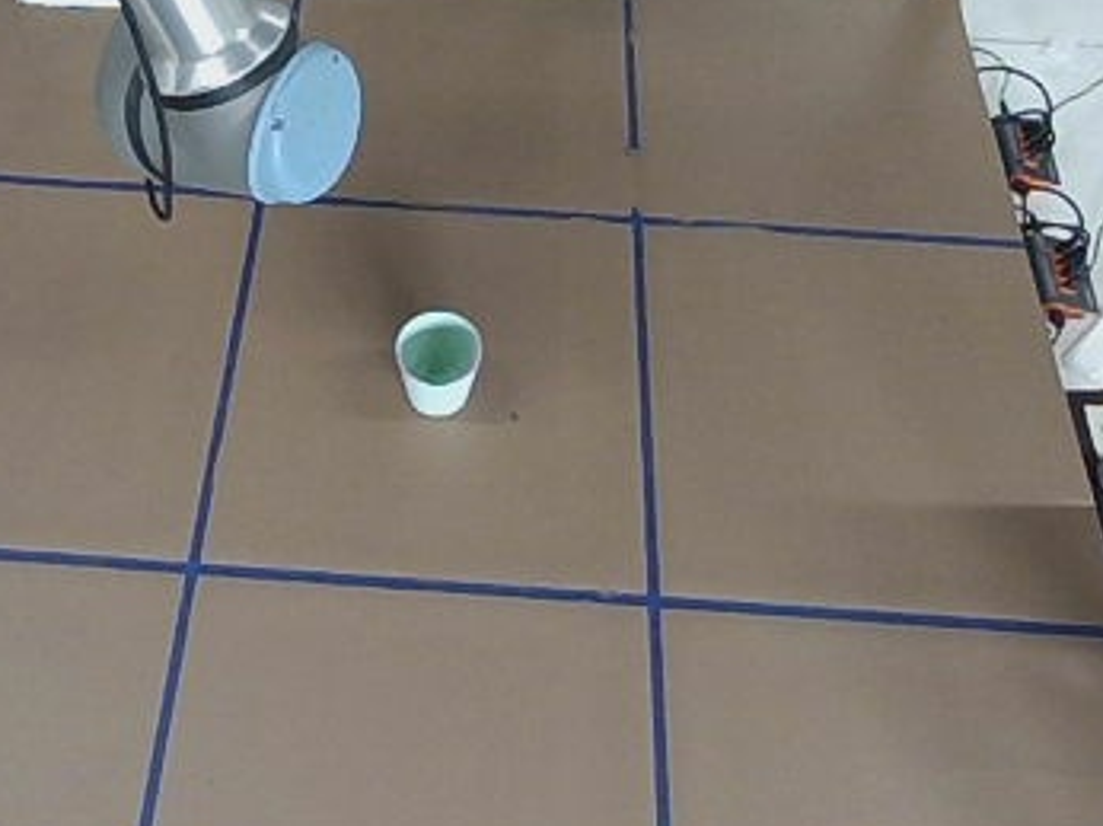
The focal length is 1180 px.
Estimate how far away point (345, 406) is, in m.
1.11
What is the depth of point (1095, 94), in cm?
147.3
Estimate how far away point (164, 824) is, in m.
0.91
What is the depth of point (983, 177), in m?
1.27
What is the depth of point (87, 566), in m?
1.02
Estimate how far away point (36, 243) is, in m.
1.22
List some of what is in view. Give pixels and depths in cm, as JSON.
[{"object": "orange black connector strip", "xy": [1063, 259], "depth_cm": 128.7}]
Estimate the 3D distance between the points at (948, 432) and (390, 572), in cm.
53.5
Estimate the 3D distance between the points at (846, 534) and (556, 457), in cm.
26.2
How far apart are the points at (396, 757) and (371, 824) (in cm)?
5.2
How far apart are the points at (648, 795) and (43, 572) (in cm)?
53.4
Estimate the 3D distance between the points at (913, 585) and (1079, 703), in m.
0.15
